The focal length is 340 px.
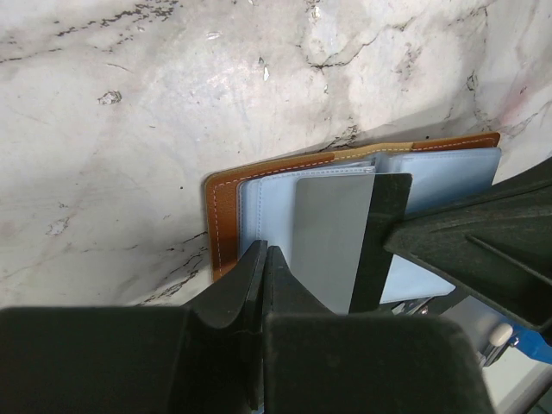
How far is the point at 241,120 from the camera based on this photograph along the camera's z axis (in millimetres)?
121

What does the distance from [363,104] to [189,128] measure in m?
0.081

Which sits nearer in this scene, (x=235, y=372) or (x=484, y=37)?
(x=235, y=372)

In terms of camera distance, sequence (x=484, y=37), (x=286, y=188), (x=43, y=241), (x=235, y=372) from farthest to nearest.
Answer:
1. (x=484, y=37)
2. (x=286, y=188)
3. (x=43, y=241)
4. (x=235, y=372)

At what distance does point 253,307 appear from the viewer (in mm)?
82

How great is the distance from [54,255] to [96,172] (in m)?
0.032

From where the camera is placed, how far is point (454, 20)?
155 mm

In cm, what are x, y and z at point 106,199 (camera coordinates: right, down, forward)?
(-5.6, -0.4, 10.9)

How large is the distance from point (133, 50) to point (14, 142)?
40mm

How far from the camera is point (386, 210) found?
0.159m

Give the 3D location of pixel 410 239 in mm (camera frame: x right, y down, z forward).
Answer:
(62, 13, 158)

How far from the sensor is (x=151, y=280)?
0.445ft

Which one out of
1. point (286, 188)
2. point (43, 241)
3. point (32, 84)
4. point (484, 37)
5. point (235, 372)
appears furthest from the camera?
point (484, 37)

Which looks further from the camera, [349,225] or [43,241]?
[349,225]

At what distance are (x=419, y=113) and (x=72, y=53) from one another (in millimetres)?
157

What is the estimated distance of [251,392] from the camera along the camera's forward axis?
7.7cm

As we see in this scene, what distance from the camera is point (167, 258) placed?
0.440 feet

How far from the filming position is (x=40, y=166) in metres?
0.094

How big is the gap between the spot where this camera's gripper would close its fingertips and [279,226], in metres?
0.014

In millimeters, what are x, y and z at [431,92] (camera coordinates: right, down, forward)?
(79, -61, 173)

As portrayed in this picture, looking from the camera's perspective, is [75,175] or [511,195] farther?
[511,195]

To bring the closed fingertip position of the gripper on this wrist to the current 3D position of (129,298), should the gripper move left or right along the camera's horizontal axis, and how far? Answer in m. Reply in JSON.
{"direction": "left", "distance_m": 0.053}

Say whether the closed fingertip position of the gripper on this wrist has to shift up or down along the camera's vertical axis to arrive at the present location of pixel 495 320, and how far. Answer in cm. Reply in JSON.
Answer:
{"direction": "down", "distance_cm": 17.5}

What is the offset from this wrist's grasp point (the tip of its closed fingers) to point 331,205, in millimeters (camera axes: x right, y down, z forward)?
(30, -21, 3)

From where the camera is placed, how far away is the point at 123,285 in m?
0.129

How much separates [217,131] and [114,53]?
0.129 feet

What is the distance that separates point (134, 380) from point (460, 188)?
0.179m
